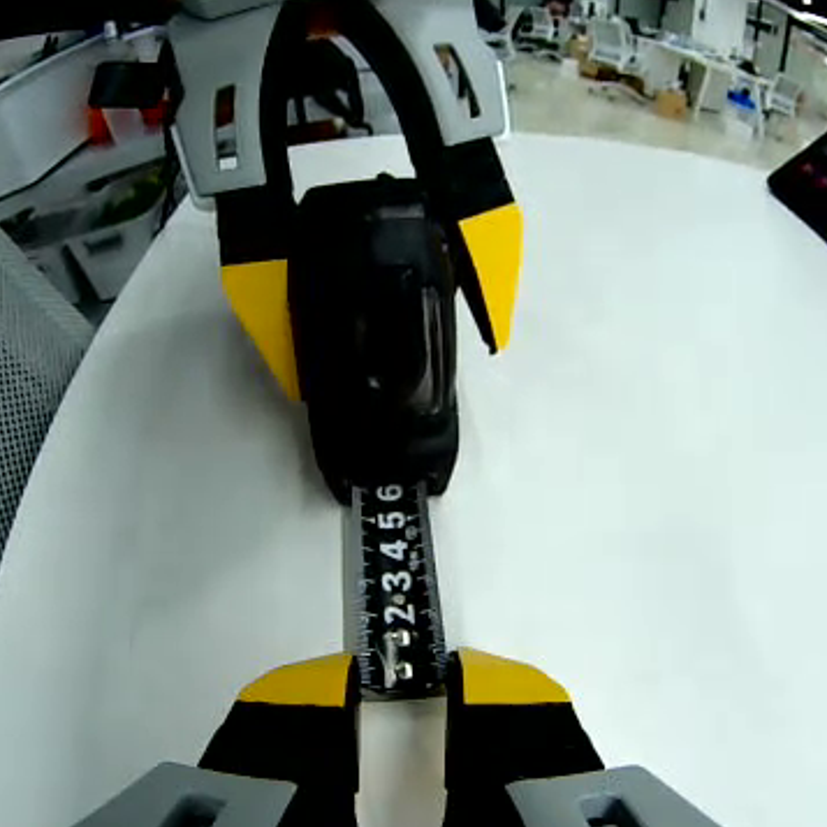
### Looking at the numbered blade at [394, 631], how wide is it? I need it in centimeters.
About 2.3 cm.

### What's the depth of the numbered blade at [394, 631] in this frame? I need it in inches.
It's about 4.7 in away.

